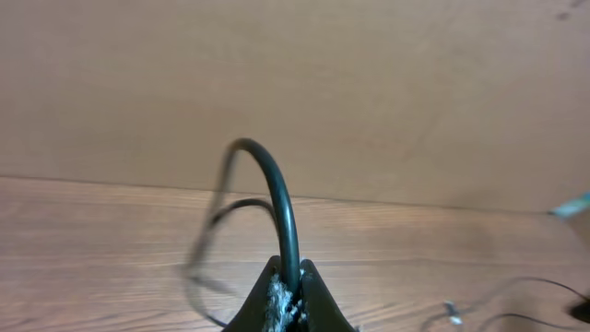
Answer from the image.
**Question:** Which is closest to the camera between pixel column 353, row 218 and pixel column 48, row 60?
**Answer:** Pixel column 48, row 60.

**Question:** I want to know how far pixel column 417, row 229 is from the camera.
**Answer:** About 78.8 cm.

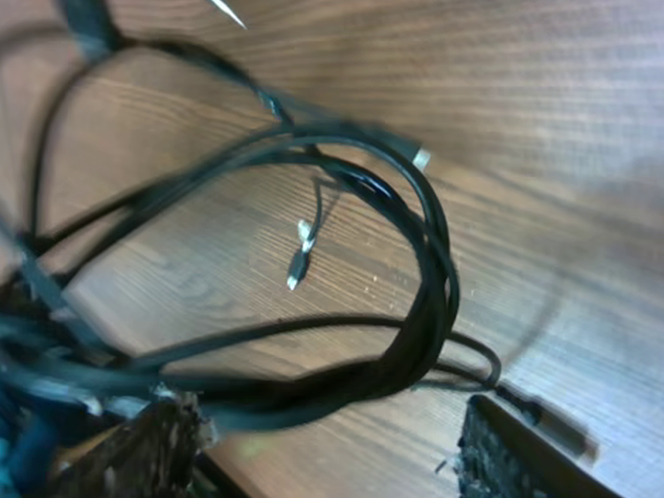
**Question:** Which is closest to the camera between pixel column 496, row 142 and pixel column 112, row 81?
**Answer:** Pixel column 496, row 142.

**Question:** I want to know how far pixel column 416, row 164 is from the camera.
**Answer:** About 25.4 cm.

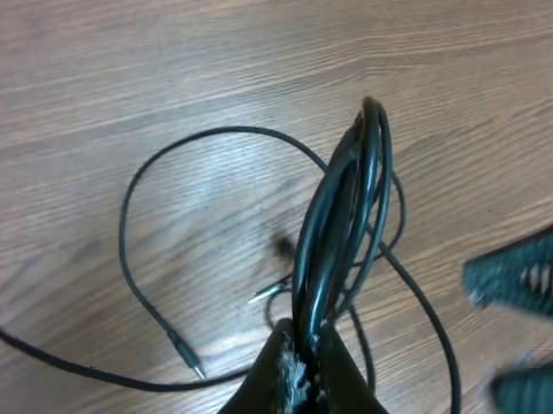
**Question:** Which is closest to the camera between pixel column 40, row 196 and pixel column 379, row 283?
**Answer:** Pixel column 40, row 196.

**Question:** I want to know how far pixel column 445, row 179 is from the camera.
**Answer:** About 41.4 cm.

